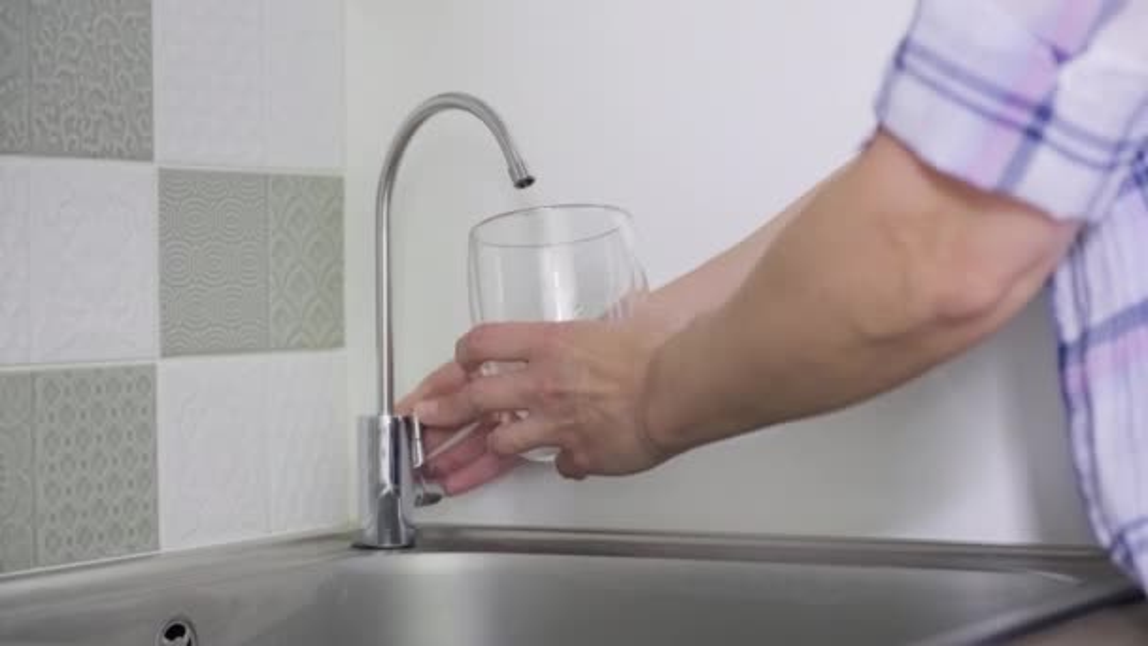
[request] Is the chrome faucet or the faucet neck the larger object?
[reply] chrome faucet
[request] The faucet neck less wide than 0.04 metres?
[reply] No
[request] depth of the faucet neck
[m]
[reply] 1.125
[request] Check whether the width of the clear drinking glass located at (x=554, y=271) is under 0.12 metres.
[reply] Yes
